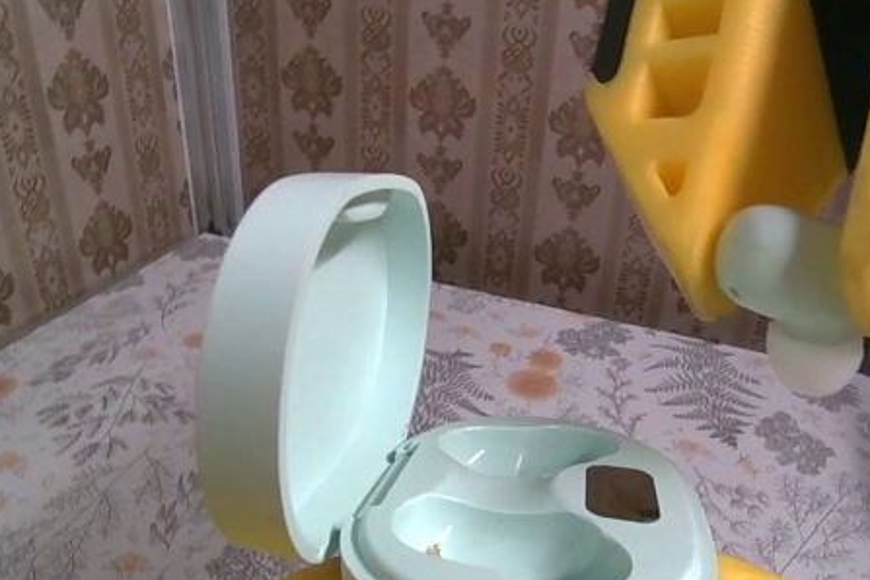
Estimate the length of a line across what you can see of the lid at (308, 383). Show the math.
Actual size ≈ 4.0 cm
Endpoints: (287, 554), (335, 174)
Size in pixels = sqrt((335 - 287)^2 + (554 - 174)^2) = 383 px
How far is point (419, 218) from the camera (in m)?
0.105
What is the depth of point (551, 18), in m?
0.668
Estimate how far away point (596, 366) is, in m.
0.642
